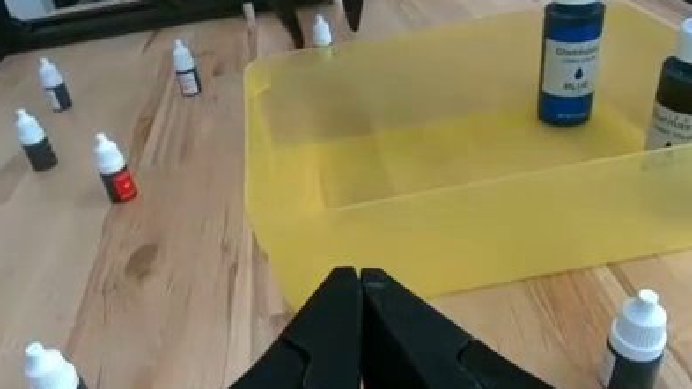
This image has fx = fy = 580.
(1) Which of the white cap at pixel (638, 337) or the taller blue bottle at pixel (571, 23) would throw a shadow covering more area if both stood equally far from a single light?
Solution: the taller blue bottle
(2) Would placing the white cap at pixel (638, 337) require less free space than placing the taller blue bottle at pixel (571, 23)?
Solution: yes
(3) With the least rotation, the arm should get the white cap at pixel (638, 337) off the edge of the image. Should the camera yaw right or left?
Solution: left
(4) If you stood in front of the camera looking at it, would the white cap at pixel (638, 337) be on your right?
Solution: no
(5) Trimming the image upward from its lower edge, which of the white cap at pixel (638, 337) or the taller blue bottle at pixel (571, 23) is the last to be trimmed off?
Solution: the taller blue bottle
